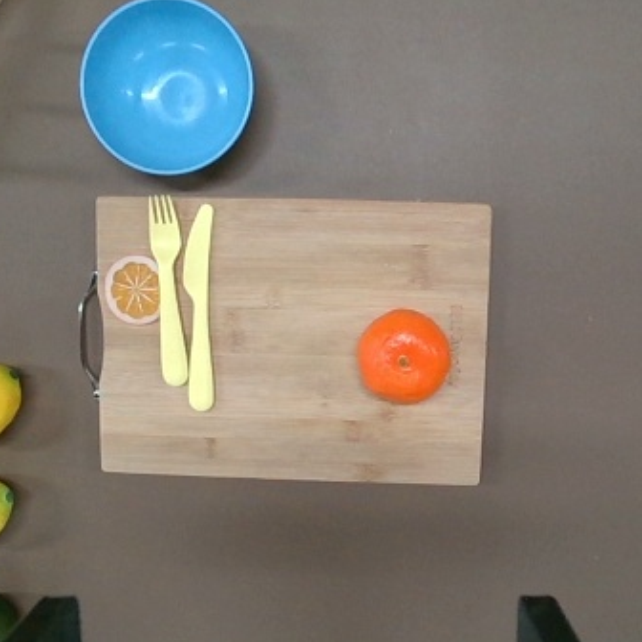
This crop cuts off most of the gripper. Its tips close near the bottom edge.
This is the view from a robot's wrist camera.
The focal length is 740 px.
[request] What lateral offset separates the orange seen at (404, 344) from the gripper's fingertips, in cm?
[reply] To line the gripper up with the orange seen at (404, 344), it needs to move 5.2cm right.
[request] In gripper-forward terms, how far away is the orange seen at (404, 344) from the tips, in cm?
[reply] Looking down the gripper's axis, the fingertips are behind the orange seen at (404, 344) by 40.2cm.
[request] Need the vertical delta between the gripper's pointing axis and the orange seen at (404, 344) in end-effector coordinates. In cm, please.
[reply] The vertical component of the orange seen at (404, 344)'s offset from the gripper axis, in the wrist image, is 1.8cm up.
